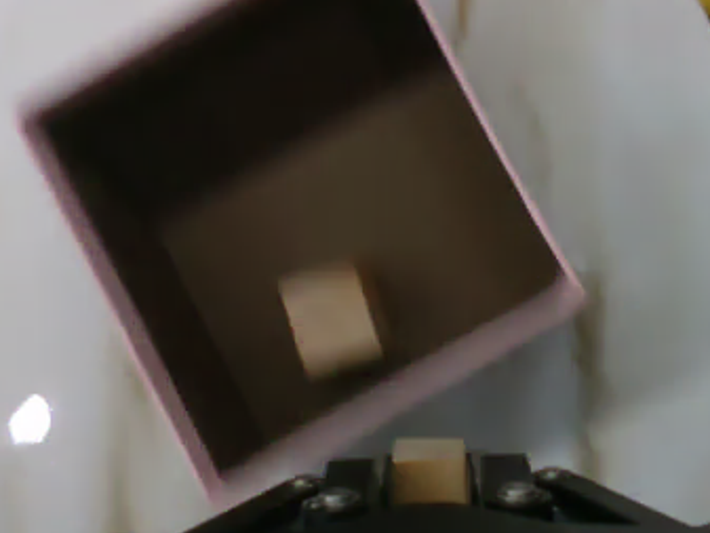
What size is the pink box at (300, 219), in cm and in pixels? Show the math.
Actual size ≈ 15.4 cm
Opposite edges: (193, 21), (403, 408)
Size in the image = sqrt((403 - 193)^2 + (408 - 21)^2) = 440 px
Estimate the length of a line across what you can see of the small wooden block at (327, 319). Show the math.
Actual size ≈ 3.1 cm
Opposite edges: (294, 330), (372, 306)
Size in the image = sqrt((372 - 294)^2 + (330 - 306)^2) = 82 px
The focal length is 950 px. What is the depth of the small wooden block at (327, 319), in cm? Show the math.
Depth = focal length * actual size / size in the image = 950 * 3.1 / 82 = 35.9 cm
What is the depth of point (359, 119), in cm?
38.6
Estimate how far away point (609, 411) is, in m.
0.38
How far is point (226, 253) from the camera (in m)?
0.39
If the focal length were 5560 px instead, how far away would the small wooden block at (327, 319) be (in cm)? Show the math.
Depth = focal length * actual size / size in the image = 5560 * 3.1 / 82 = 210.2 cm
